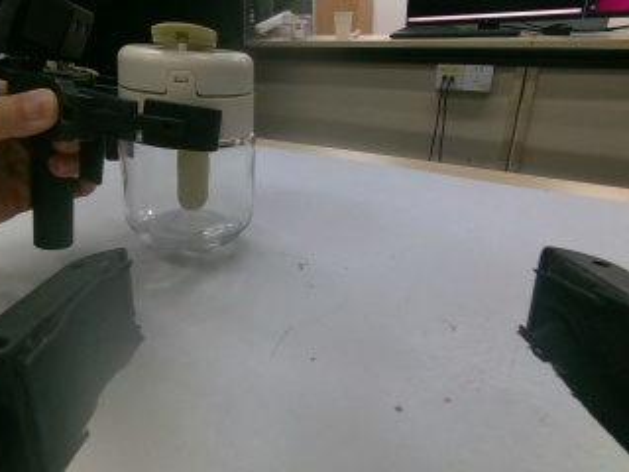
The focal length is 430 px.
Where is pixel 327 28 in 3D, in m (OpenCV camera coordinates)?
(0.050, -0.848, 1.745)

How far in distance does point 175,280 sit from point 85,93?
0.122m

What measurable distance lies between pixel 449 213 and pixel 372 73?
4.195ft

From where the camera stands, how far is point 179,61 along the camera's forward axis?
23.1cm

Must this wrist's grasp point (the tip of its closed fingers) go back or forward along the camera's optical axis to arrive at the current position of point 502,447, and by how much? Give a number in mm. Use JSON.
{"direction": "forward", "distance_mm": 53}

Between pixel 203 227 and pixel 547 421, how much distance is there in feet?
0.685

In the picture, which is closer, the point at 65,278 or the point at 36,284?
the point at 65,278

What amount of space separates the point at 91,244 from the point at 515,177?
1.439 ft

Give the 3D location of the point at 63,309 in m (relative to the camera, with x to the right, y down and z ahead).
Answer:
(-0.040, 0.012, 0.066)

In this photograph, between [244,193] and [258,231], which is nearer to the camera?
[244,193]

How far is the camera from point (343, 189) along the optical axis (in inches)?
16.05

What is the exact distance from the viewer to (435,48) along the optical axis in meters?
1.386

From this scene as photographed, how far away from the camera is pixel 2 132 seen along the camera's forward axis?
195mm

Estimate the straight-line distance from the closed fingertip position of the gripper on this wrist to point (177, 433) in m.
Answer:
0.111

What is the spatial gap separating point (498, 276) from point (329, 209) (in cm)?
14.8

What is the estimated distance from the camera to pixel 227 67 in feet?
0.795

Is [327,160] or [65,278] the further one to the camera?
[327,160]

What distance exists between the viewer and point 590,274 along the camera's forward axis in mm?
79

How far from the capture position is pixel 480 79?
1.369m

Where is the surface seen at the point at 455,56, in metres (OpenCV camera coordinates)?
(0.444, -0.571, 1.374)

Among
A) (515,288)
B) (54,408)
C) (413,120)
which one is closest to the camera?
(54,408)

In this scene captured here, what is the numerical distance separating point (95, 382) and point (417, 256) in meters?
0.245

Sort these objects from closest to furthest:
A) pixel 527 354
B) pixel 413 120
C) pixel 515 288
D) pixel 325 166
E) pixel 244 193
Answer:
pixel 527 354, pixel 515 288, pixel 244 193, pixel 325 166, pixel 413 120

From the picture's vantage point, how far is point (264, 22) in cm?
172.8

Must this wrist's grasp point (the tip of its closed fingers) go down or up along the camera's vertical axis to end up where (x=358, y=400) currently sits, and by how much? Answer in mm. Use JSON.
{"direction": "down", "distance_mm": 65}

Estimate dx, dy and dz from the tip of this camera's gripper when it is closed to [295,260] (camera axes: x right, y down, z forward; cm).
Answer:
(-1.6, 1.0, 17.9)

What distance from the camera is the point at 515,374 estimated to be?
19.9 cm
